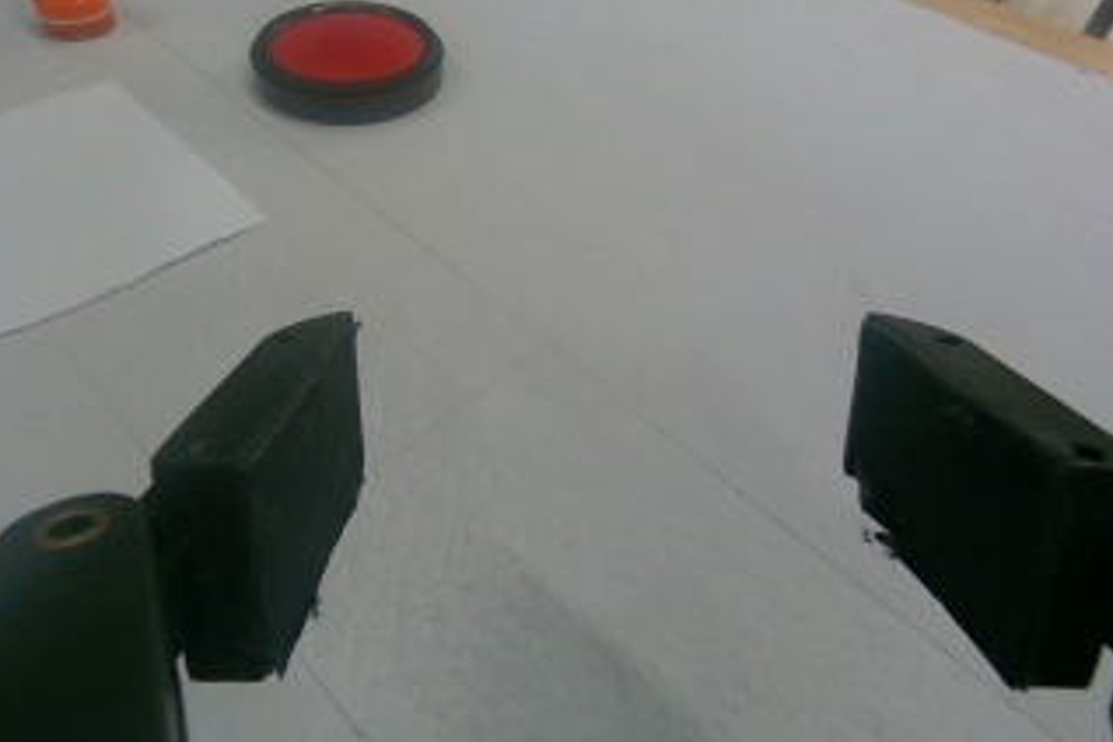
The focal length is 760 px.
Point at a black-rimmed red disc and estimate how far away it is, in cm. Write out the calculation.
Pixel: (344, 54)
Edge pixels: (253, 61), (439, 61)
Size in the image = 439 - 253 = 186 px
True size ~ 6.4 cm
Depth = focal length * true size / size in the image = 760 * 6.4 / 186 = 26.2 cm
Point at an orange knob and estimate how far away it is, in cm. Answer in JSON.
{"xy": [71, 1], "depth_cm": 28.1}
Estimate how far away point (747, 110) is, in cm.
29.0
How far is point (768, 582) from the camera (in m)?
0.160
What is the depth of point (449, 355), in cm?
19.6
